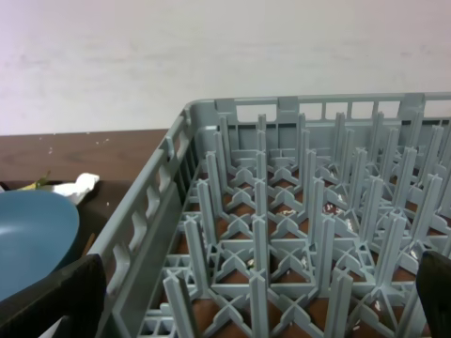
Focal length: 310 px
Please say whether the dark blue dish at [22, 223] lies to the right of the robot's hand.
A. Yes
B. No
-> B
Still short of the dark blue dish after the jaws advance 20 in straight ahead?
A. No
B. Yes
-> A
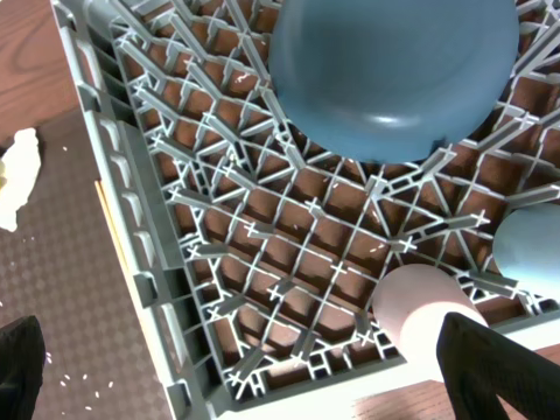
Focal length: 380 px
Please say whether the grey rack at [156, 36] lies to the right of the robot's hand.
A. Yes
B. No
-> B
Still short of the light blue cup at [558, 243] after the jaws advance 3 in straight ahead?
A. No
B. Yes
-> B
